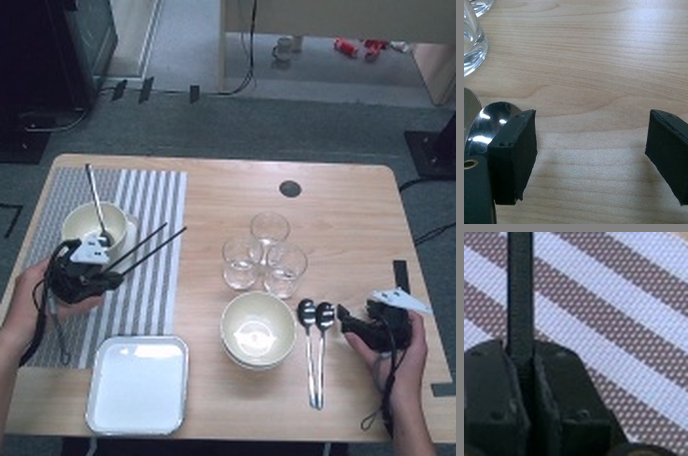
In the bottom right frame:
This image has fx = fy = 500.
Operator: Is it the point at (584, 447) or the point at (679, 397) that's closer to the camera?
Robot: point at (584, 447)
Operator: Determine whether the point at (611, 345) or the point at (552, 427) is closer to the camera.
Robot: point at (552, 427)
Operator: How far away from the viewer does the point at (656, 333) sit, in inches?
Robot: 6.9
Operator: What's the camera depth reading for the point at (679, 358), in inches?
Robot: 6.8
Operator: what depth is the point at (609, 299) at
Measure in inches.
Robot: 7.0
